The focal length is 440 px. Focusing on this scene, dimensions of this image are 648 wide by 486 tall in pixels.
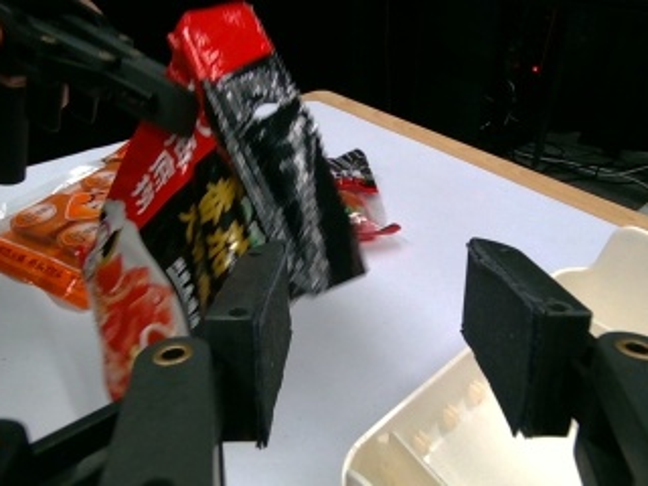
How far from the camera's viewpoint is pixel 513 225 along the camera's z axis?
0.422 metres

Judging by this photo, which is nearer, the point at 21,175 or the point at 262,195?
the point at 262,195

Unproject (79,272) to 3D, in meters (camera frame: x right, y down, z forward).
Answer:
(-0.201, 0.024, 0.370)

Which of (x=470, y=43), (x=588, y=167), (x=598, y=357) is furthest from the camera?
(x=588, y=167)

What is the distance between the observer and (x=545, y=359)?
70 millimetres

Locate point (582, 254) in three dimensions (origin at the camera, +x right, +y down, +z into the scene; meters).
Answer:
(0.232, 0.010, 0.384)

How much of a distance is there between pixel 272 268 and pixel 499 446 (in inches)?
9.23

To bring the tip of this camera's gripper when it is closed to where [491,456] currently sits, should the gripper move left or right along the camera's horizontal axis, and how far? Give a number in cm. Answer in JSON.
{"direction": "right", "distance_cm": 8.2}

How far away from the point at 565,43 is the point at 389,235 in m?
1.309

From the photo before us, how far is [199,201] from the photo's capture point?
0.211m

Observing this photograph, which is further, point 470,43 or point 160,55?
point 470,43

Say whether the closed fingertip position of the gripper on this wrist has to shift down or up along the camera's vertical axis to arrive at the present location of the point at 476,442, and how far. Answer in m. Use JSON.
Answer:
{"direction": "down", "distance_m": 0.110}

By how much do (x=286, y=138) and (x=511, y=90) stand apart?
191.2cm

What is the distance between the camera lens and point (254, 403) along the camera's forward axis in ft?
0.213

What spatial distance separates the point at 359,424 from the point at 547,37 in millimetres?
2061

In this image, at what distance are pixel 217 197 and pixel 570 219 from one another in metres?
0.368

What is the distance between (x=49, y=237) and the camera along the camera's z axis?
40.7 centimetres

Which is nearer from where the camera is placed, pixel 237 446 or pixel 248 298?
pixel 248 298

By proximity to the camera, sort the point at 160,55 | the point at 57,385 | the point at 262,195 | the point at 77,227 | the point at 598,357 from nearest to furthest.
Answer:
the point at 598,357 < the point at 262,195 < the point at 57,385 < the point at 77,227 < the point at 160,55

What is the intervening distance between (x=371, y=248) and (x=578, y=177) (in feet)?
5.588

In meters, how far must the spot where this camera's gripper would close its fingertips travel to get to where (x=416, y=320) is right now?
0.233

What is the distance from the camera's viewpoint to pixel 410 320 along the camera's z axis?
33.2 cm

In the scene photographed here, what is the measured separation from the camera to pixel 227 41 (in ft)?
0.635

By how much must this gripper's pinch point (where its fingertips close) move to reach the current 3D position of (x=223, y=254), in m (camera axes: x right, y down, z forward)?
(-0.058, -0.002, 0.087)

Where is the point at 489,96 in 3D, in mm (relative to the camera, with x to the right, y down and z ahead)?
(659, -586, 1724)

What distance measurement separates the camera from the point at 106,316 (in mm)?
253

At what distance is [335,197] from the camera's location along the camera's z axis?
18.6 cm
